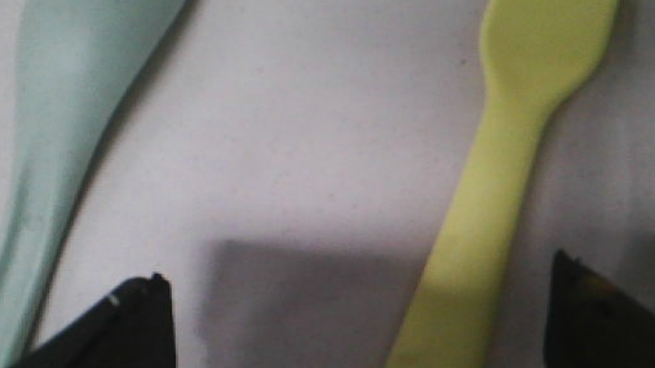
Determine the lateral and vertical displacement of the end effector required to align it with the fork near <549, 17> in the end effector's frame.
right 40 mm / up 49 mm
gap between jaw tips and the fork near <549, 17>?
73 mm
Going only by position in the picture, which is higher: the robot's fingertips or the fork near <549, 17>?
the fork near <549, 17>
